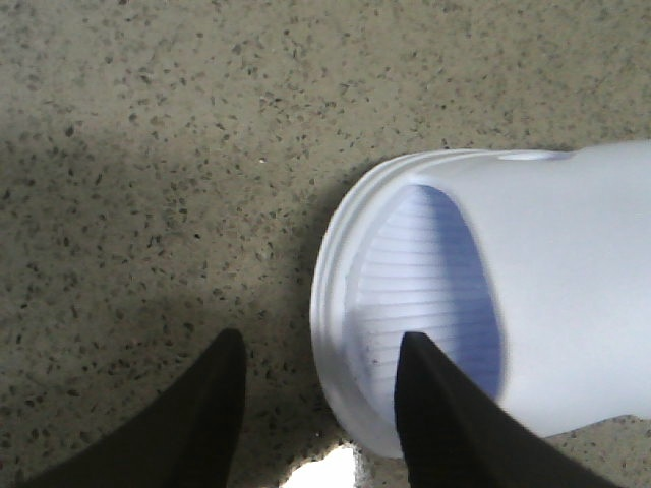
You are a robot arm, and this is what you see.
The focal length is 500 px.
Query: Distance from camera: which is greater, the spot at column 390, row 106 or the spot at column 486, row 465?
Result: The spot at column 390, row 106
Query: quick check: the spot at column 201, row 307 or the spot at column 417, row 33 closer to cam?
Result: The spot at column 201, row 307
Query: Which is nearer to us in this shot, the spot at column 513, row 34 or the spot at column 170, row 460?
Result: The spot at column 170, row 460
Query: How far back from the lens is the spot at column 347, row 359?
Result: 13.7 centimeters
